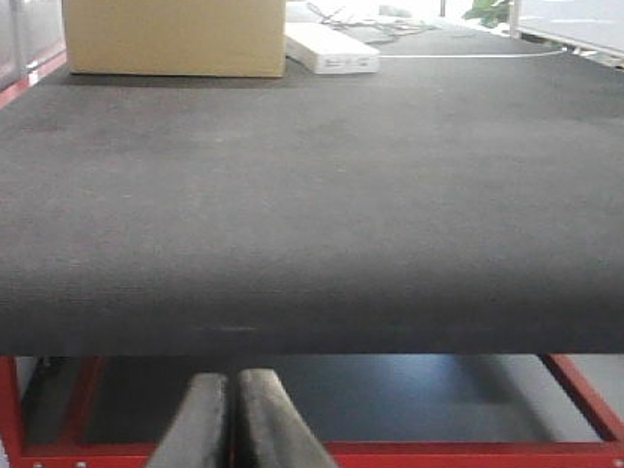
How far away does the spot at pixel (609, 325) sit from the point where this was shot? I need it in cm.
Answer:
Roughly 68.0 centimeters from the viewpoint.
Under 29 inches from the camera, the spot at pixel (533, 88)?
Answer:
no
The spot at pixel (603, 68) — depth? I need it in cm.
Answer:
That's 174.1 centimeters.
